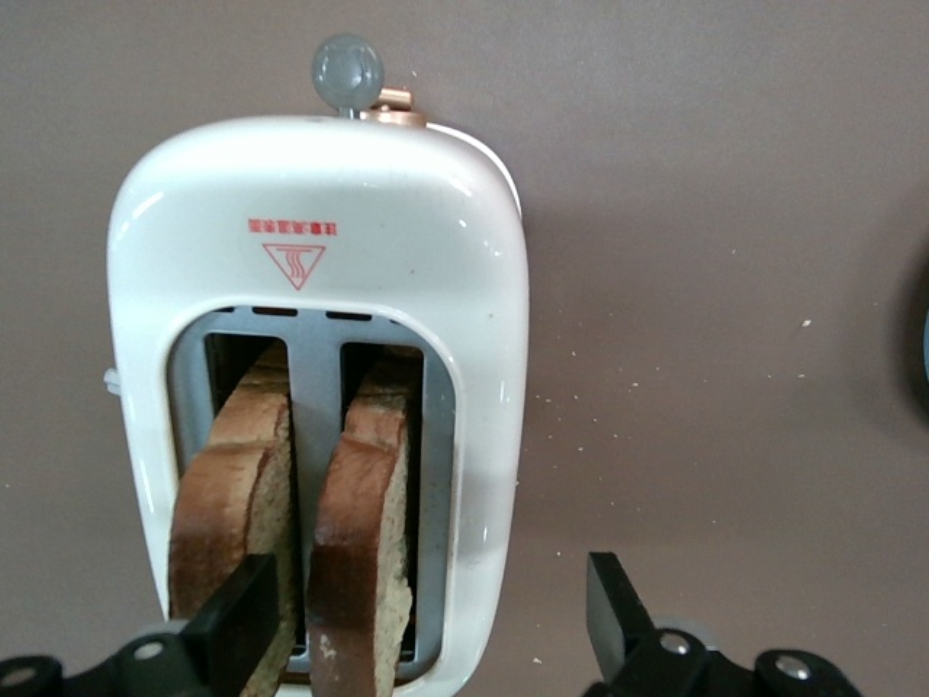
Robot, how far up or down in your own frame do you need to shift to line up with the slice at (234, 508)?
A. 23 millimeters up B. 23 millimeters down
=> A. 23 millimeters up
Measure how far the cream toaster-like appliance is from the gripper's fingertips.
A. 10 millimeters B. 98 millimeters C. 46 millimeters D. 22 millimeters
=> B. 98 millimeters
The slice at (234, 508) — left of the gripper or not?
A. Yes B. No
=> A. Yes
Estimate how far from the lens the slice at (234, 508) is.
A. 292 millimeters B. 148 millimeters
=> B. 148 millimeters
